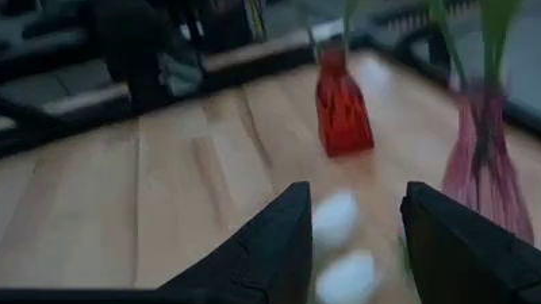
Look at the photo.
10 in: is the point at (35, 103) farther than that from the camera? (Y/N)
Y
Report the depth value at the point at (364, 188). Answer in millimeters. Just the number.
411
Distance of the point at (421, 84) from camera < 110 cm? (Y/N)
Y
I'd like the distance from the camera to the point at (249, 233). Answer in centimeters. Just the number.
7.8
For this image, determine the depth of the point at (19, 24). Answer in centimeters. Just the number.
112.6
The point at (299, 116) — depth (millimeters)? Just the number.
569
